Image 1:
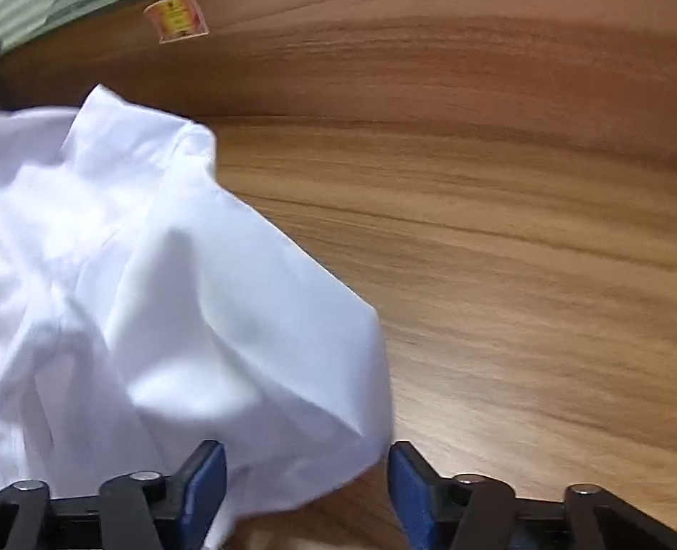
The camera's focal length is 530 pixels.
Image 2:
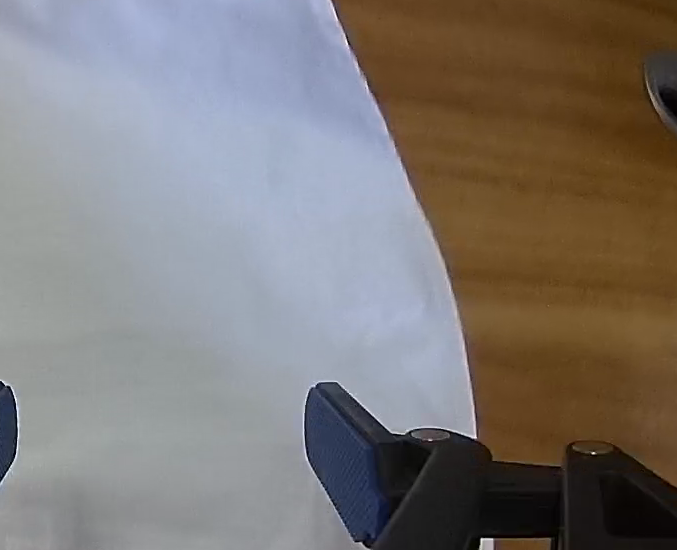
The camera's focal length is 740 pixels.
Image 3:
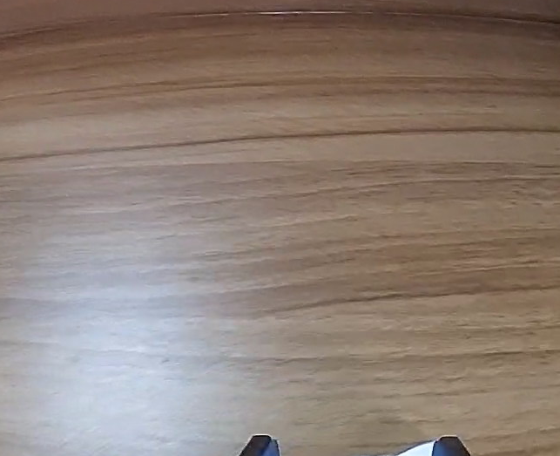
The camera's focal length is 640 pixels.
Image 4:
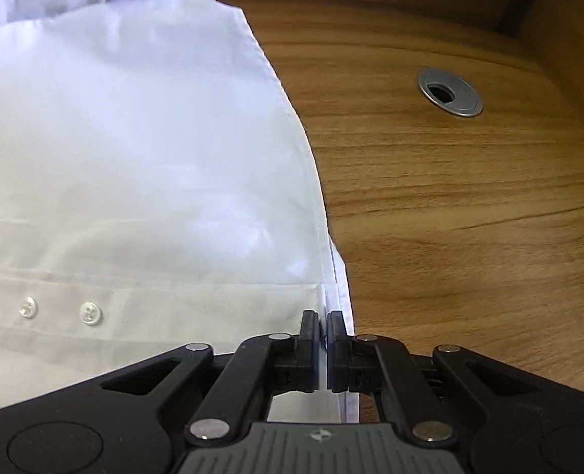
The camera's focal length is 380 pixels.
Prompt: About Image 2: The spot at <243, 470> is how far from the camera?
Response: around 21 centimeters

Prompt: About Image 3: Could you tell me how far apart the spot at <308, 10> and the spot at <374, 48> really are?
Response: around 5 centimeters

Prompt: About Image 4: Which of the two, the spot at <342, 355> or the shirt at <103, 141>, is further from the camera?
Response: the shirt at <103, 141>

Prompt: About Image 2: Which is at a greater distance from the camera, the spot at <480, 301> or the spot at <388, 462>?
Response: the spot at <480, 301>

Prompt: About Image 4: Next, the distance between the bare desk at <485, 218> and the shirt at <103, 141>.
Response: around 25 centimeters

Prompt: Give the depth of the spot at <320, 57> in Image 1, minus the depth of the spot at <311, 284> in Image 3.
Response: 6 centimeters

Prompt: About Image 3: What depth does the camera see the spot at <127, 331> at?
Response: around 28 centimeters

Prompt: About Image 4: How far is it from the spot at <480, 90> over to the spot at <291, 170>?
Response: around 21 centimeters

